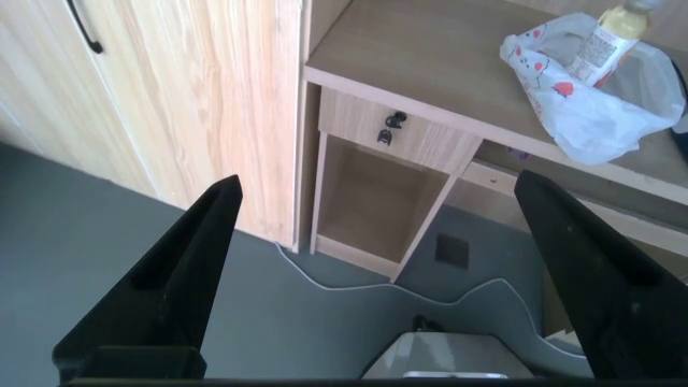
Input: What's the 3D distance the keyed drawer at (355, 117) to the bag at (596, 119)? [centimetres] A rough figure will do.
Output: approx. 36 cm
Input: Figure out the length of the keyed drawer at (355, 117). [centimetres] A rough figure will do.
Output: approx. 26 cm
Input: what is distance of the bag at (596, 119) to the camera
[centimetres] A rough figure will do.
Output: approx. 49 cm
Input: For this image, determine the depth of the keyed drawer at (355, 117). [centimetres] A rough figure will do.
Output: approx. 62 cm
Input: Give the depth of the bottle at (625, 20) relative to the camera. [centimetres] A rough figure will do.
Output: approx. 51 cm
